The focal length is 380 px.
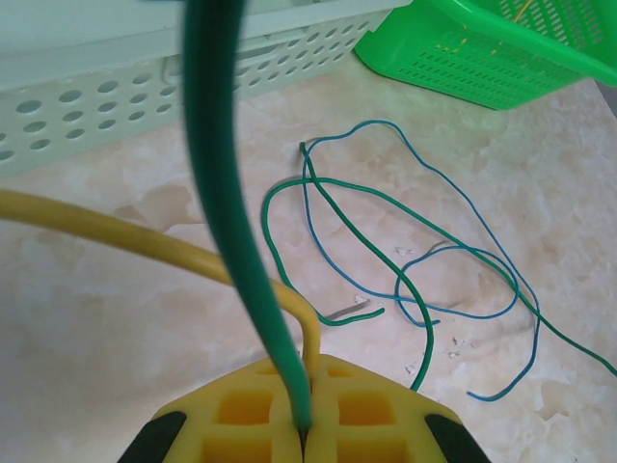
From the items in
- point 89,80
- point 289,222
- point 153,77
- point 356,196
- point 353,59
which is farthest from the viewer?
point 353,59

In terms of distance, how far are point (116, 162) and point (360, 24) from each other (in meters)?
0.165

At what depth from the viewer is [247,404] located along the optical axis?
2.82 inches

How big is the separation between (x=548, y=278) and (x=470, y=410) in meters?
0.151

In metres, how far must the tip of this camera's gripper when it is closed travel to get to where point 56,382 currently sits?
0.128

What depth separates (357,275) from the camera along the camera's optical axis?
0.795ft

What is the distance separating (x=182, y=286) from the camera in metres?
0.194

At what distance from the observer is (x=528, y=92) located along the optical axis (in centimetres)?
32.7

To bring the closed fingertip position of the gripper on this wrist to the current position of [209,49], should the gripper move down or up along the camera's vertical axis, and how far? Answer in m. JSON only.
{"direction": "up", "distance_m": 0.050}

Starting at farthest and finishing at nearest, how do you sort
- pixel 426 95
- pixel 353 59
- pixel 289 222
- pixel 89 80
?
pixel 426 95
pixel 353 59
pixel 289 222
pixel 89 80

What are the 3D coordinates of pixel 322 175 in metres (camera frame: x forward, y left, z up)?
(0.256, -0.014, 0.040)

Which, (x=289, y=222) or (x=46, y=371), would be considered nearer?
(x=46, y=371)

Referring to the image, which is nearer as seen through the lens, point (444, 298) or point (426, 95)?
point (444, 298)

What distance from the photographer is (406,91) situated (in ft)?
1.061

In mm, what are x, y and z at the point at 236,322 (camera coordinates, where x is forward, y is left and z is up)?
(200, 35, -46)

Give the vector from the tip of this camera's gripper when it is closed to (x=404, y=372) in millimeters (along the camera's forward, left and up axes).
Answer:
(140, -63, -51)

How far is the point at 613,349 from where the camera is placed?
0.331 meters

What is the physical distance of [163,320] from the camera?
18.6 centimetres

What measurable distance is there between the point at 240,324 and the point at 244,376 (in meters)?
0.127

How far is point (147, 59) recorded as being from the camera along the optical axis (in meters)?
0.135

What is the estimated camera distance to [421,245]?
274mm

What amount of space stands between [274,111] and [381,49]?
0.324 ft

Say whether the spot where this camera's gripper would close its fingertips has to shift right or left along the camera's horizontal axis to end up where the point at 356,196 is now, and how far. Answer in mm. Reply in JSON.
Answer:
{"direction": "right", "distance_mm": 37}

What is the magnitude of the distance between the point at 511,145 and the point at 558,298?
5.89 inches

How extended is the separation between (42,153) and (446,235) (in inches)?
10.19

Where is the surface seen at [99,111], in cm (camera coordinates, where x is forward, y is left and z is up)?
(16.5, 8.9, 5.4)

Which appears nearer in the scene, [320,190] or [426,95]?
[320,190]
